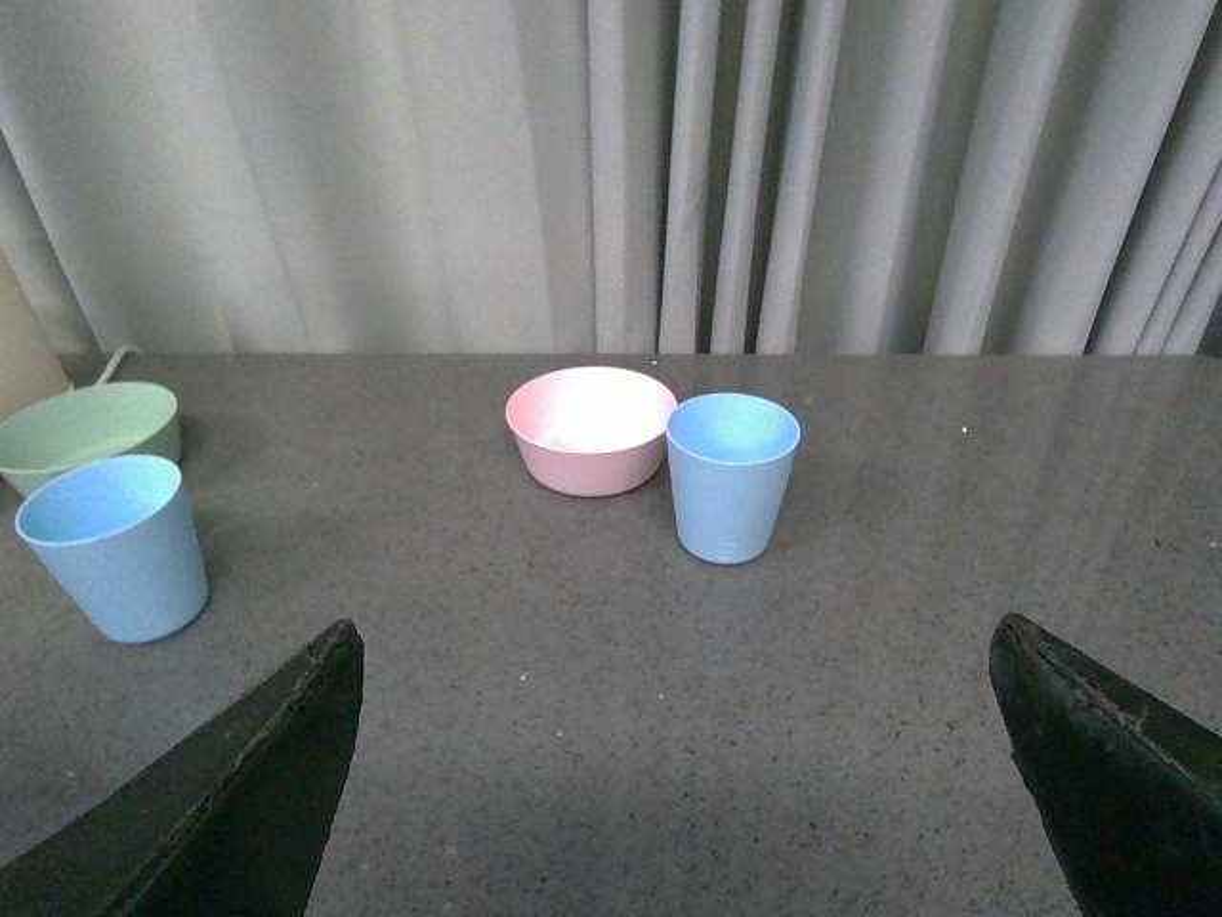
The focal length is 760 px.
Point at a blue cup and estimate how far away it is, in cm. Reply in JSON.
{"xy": [107, 539], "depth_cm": 36.8}
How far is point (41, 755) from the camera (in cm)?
35.6
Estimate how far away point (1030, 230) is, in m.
0.648
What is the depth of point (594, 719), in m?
0.369
